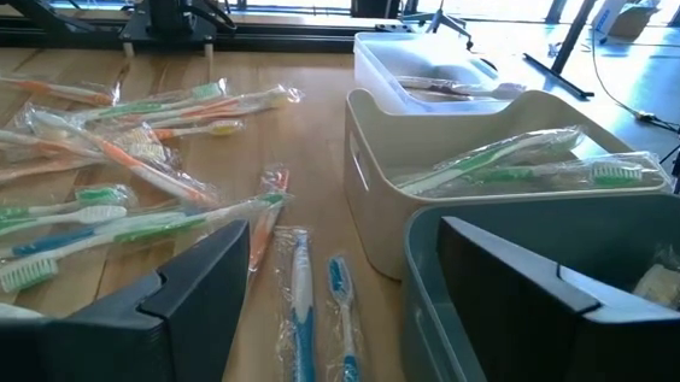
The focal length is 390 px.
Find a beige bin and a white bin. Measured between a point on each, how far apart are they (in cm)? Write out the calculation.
Beige bin: pixel (396, 145), depth ≈ 35.1 cm
White bin: pixel (393, 54), depth ≈ 49.3 cm
Difference in the image plane ≈ 12.4 cm
Depth difference = 49.3 − 35.1 = 14.2 cm
Distance = √(difference in the image plane² + depth difference²) = √(12.4² + 14.2²) = 18.9 cm
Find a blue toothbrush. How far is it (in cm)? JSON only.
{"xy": [343, 291], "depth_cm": 24.7}
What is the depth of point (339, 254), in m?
0.278
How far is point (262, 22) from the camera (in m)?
0.628
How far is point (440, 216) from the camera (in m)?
0.213
